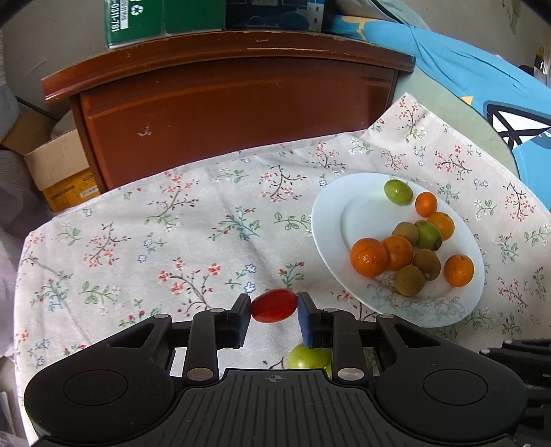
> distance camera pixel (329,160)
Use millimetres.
340 millimetres
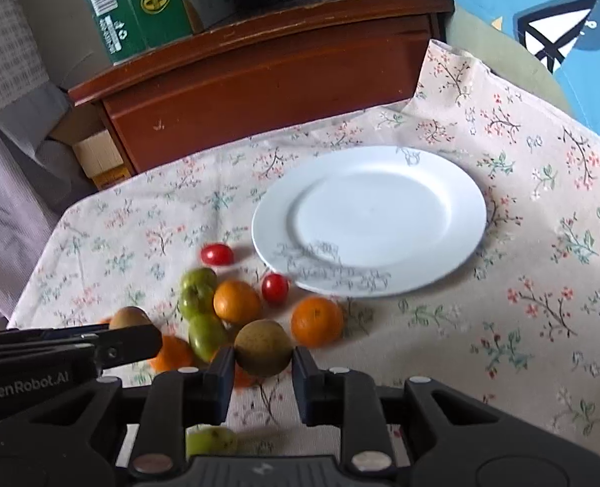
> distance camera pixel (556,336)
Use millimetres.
199 millimetres
